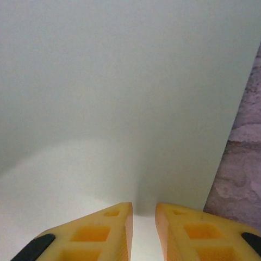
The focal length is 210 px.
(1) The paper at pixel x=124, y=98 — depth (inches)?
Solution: Roughly 3in
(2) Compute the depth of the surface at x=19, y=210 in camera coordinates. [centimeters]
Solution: Roughly 13cm
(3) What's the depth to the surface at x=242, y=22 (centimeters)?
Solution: Roughly 5cm
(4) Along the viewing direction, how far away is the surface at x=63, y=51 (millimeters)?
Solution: Roughly 83mm
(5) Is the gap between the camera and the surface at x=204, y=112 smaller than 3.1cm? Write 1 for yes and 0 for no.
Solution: 0
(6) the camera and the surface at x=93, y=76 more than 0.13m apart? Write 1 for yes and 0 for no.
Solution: 0
